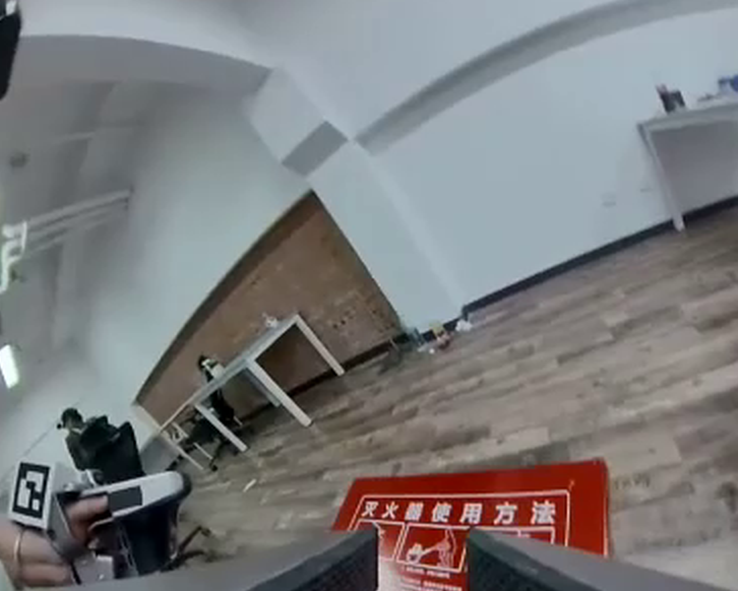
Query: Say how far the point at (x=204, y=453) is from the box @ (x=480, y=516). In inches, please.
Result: Roughly 154.6in in a straight line.
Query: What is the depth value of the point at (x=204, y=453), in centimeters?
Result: 316.1cm, roughly.
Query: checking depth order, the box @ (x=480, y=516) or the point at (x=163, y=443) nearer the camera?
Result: The box @ (x=480, y=516), I think.
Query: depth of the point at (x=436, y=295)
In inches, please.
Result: The camera is 83.5in from the point at (x=436, y=295).
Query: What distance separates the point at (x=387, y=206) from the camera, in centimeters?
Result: It's roughly 203.9cm from the lens.
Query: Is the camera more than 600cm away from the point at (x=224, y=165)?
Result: No.
